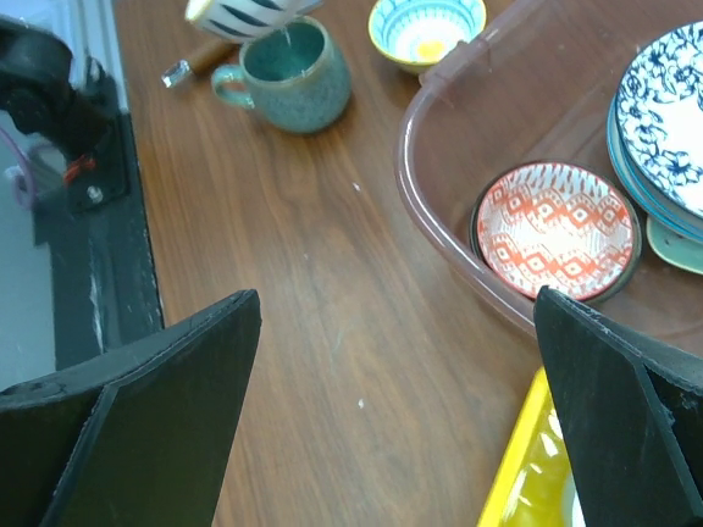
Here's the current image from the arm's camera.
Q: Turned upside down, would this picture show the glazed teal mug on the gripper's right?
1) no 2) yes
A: 2
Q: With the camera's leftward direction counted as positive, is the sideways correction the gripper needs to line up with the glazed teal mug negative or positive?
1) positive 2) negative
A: 1
